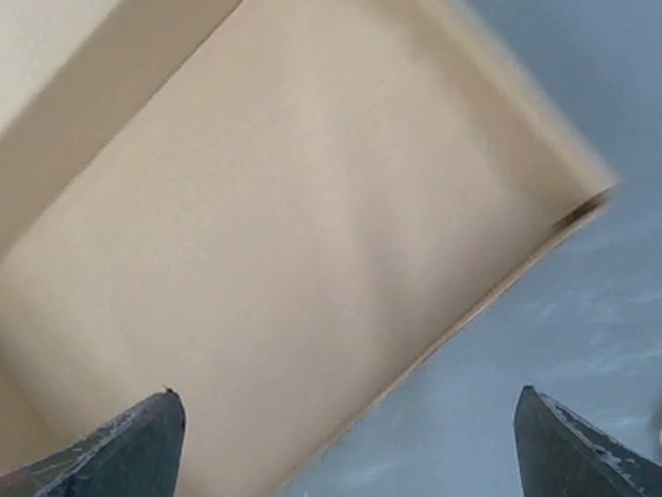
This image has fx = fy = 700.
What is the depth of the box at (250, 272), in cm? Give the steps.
Real span ≈ 19.1 cm
Edges: (63, 68), (369, 403)
Span in pixels = √((369 - 63)² + (403 - 68)²) = 454 px
Distance = focal length · real span / span in pixels = 700 · 19.1 / 454 = 29.4 cm
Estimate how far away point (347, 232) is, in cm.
32.2
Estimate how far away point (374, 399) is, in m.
0.317
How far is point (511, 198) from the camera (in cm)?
31.2
